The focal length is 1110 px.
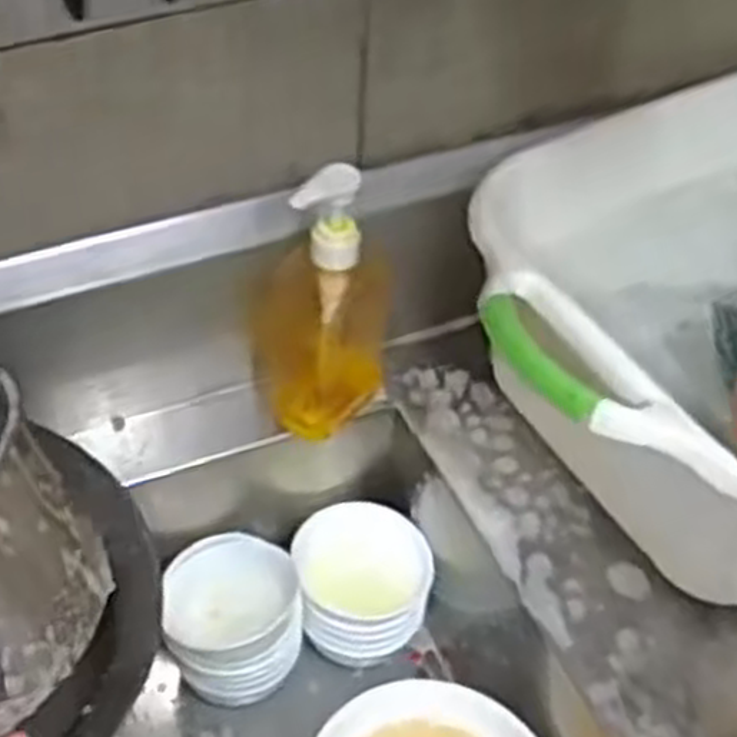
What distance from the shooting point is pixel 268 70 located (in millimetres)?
712

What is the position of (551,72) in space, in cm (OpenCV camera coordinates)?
(13.1, -21.3, 82.0)

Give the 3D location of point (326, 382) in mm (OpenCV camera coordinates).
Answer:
(-31, 11, 822)

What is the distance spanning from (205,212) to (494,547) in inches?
12.17

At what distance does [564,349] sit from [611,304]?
5.63 inches

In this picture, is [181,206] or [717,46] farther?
[717,46]

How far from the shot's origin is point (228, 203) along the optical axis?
2.506ft

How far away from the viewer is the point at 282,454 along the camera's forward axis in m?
0.886

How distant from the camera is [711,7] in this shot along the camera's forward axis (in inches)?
33.73

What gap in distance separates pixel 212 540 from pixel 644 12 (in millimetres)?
506

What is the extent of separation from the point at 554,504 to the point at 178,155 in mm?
363

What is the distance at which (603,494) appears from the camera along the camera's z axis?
2.584 ft

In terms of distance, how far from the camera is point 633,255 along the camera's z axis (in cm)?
85.1

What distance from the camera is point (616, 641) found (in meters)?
0.735

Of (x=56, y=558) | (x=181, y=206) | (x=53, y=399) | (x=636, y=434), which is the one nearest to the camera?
(x=56, y=558)

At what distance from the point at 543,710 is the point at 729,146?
441 mm

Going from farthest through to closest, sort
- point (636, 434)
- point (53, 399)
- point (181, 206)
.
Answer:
point (53, 399)
point (181, 206)
point (636, 434)

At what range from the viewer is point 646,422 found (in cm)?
62.6

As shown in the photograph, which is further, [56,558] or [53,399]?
[53,399]

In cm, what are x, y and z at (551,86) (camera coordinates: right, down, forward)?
(13.3, -20.7, 83.4)

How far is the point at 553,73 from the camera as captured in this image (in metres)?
0.820

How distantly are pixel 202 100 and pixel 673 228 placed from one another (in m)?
0.381
